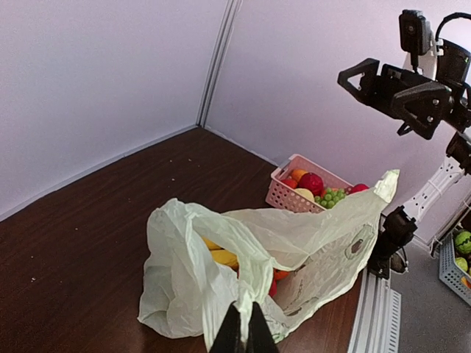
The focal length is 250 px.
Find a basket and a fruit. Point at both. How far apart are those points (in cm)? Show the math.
Basket: pixel (282, 196), depth ≈ 62.0 cm
Fruit: pixel (311, 182), depth ≈ 65.7 cm
Offset across the image ≈ 9.6 cm
Depth offset = 65.7 − 62.0 = 3.7 cm
Distance = √(offset across the image² + depth offset²) = √(9.6² + 3.7²) = 10.3 cm
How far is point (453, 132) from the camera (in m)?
0.56
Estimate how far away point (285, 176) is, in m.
0.73
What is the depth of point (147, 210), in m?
0.52
